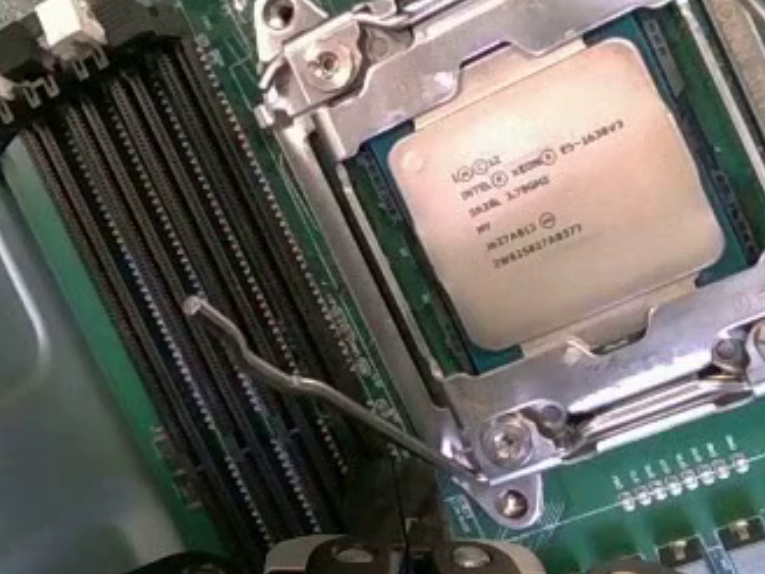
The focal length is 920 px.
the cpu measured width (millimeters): 43
